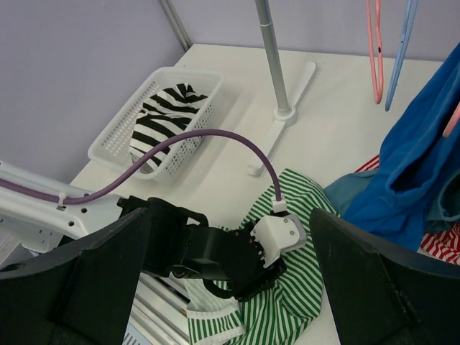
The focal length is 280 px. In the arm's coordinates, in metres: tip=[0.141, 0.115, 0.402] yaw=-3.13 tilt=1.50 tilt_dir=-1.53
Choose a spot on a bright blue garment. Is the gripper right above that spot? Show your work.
Bright blue garment: at (419, 159)
Spot straight below the gripper: (309, 320)
Offset right in the image ≈ 0.173 m
Offset up in the image ≈ 0.137 m
Image right, in the arm's axes = (cos(yaw), sin(yaw)) = (cos(-3.13), sin(-3.13)) = (-1.000, -0.012)
Image up, in the arm's axes = (-sin(yaw), cos(yaw)) = (0.012, -1.000)
Move = offset right · image right + offset up · image up = 0.173 · (-1.000, -0.012) + 0.137 · (0.012, -1.000) = (-0.171, -0.139) m
Target = tip + move = (0.141, 0.115) + (-0.171, -0.139) = (-0.030, -0.024) m
Length of the move = √((-0.171)² + (-0.139)²) = 0.220 m
Lined up (within 0.02 m)? 0.220 ≥ 0.02, so no
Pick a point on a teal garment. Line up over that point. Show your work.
Teal garment: at (342, 192)
Spot straight below the gripper: (309, 320)
Offset right in the image ≈ 0.099 m
Offset up in the image ≈ 0.218 m
Image right, in the arm's axes = (cos(yaw), sin(yaw)) = (cos(-3.13), sin(-3.13)) = (-1.000, -0.012)
Image up, in the arm's axes = (-sin(yaw), cos(yaw)) = (0.012, -1.000)
Move = offset right · image right + offset up · image up = 0.099 · (-1.000, -0.012) + 0.218 · (0.012, -1.000) = (-0.096, -0.219) m
Target = tip + move = (0.141, 0.115) + (-0.096, -0.219) = (0.045, -0.104) m
Length of the move = √((-0.096)² + (-0.219)²) = 0.239 m
Lined up before moving (within 0.02 m)? 0.239 ≥ 0.02, so no
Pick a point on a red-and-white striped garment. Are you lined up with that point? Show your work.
Red-and-white striped garment: at (443, 244)
Spot straight below the gripper: (309, 320)
Offset right in the image ≈ 0.219 m
Offset up in the image ≈ 0.090 m
Image right, in the arm's axes = (cos(yaw), sin(yaw)) = (cos(-3.13), sin(-3.13)) = (-1.000, -0.012)
Image up, in the arm's axes = (-sin(yaw), cos(yaw)) = (0.012, -1.000)
Move = offset right · image right + offset up · image up = 0.219 · (-1.000, -0.012) + 0.090 · (0.012, -1.000) = (-0.218, -0.093) m
Target = tip + move = (0.141, 0.115) + (-0.218, -0.093) = (-0.077, 0.022) m
Length of the move = √((-0.218)² + (-0.093)²) = 0.237 m
Lined up (within 0.02 m)? 0.237 ≥ 0.02, so no
